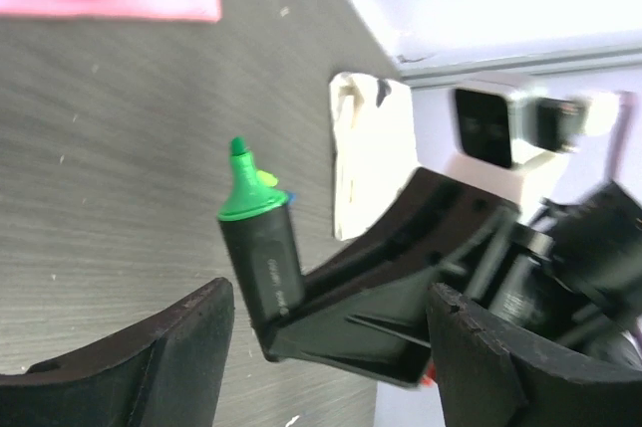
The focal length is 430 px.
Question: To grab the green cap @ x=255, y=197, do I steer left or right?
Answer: Left

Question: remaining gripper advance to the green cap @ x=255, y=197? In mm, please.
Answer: 29 mm

